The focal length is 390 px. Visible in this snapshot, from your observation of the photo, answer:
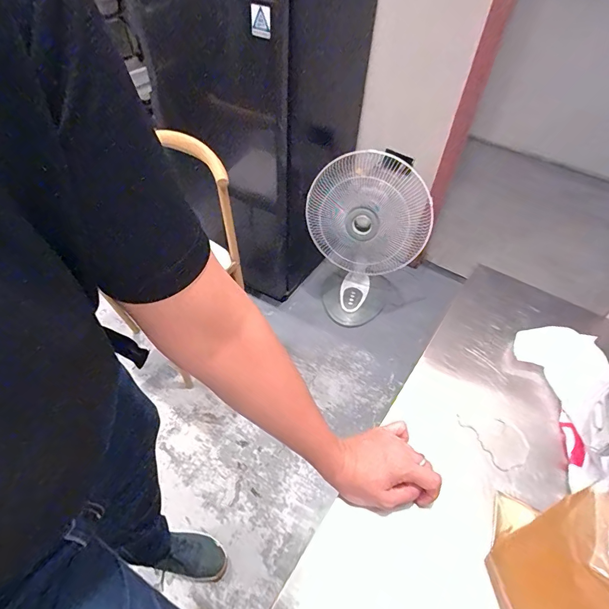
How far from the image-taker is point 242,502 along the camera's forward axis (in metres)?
1.132

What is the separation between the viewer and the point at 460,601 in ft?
1.350

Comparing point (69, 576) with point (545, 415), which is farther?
point (545, 415)

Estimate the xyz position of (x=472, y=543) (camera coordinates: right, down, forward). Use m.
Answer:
(0.185, 0.264, 0.428)

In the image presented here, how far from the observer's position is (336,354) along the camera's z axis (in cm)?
145.5

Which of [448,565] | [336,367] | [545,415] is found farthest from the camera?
[336,367]

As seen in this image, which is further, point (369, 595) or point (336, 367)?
point (336, 367)

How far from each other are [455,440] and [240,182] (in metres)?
1.183

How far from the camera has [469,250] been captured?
1.744 meters

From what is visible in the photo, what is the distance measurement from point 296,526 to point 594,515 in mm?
901

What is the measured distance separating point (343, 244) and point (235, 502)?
87.6 cm

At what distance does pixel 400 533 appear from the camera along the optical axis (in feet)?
1.493

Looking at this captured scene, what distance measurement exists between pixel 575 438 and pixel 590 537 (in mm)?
163

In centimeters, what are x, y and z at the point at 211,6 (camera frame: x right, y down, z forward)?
(-25.4, -81.5, 105.9)

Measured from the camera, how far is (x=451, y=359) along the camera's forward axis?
0.547 metres

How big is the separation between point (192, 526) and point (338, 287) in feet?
3.181

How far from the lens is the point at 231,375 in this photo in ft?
1.071

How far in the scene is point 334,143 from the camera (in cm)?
128.4

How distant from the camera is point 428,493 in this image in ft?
1.364

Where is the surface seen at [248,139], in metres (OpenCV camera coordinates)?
(-0.183, -0.540, 1.271)

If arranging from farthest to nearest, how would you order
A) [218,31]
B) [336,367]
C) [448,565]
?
[336,367] > [218,31] > [448,565]

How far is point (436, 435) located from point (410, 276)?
1289mm

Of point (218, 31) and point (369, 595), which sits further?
point (218, 31)
